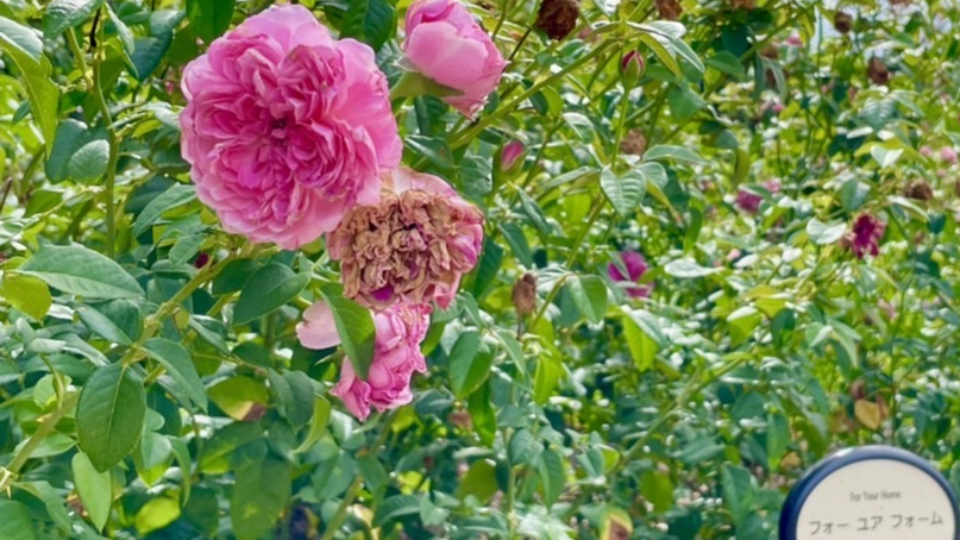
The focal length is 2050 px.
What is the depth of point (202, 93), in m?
0.873
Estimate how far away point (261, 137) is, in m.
0.867
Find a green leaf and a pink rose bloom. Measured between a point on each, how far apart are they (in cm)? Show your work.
Green leaf: pixel (83, 274), depth ≈ 90.6 cm
Pink rose bloom: pixel (287, 126), depth ≈ 86.9 cm
Difference across the image ≈ 11.6 cm
Depth difference = 90.6 - 86.9 = 3.7 cm
Distance = √(difference across the image² + depth difference²) = √(11.6² + 3.7²) = 12.2 cm
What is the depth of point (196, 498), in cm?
124.1
